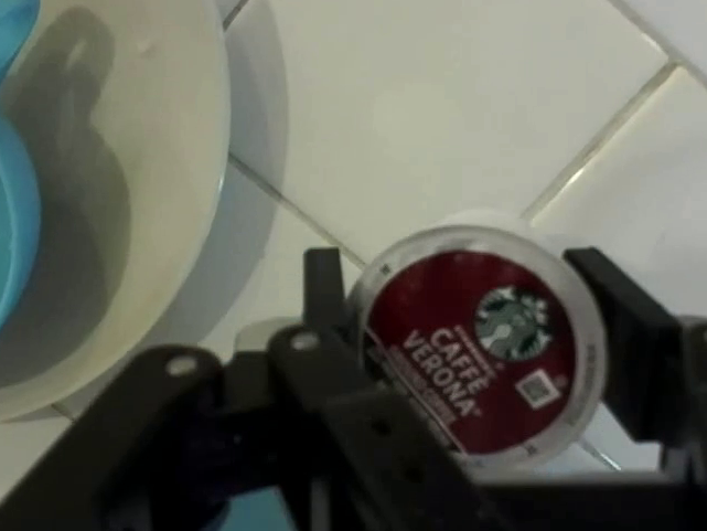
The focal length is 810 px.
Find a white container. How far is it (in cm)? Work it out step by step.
Position in the image: (480, 346)
Edge pixels: (405, 240), (578, 438)
Size in the image = sqrt((578 - 405)**2 + (438 - 240)**2) = 263 px
Actual size ~ 5.0 cm
Distance = focal length * actual size / size in the image = 810 * 5.0 / 263 = 15.4 cm
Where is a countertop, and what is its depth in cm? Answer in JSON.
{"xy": [436, 48], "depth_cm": 24.4}
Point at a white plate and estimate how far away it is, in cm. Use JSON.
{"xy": [170, 72], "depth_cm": 23.7}
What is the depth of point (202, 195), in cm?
23.6
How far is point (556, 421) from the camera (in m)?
0.155
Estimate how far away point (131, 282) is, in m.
0.250
